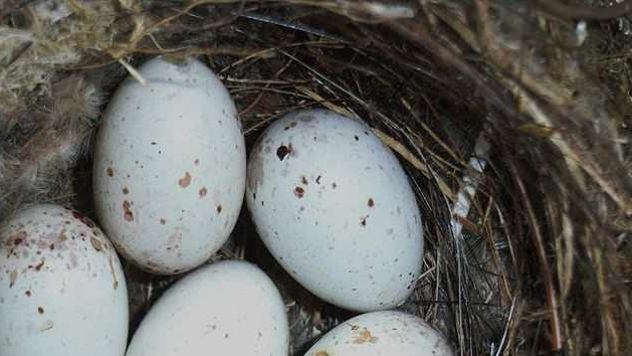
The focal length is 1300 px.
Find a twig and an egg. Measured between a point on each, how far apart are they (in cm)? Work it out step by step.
Twig: pixel (542, 261), depth ≈ 9.9 cm
Egg: pixel (50, 319), depth ≈ 10.2 cm
Offset across the image ≈ 3.8 cm
Depth offset = 10.2 − 9.9 = 0.3 cm
Straight-line distance = √(offset across the image² + depth offset²) = √(3.8² + 0.3²) = 3.8 cm
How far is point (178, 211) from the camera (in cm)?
10.2
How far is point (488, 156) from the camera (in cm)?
10.4
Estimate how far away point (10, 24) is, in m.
0.10
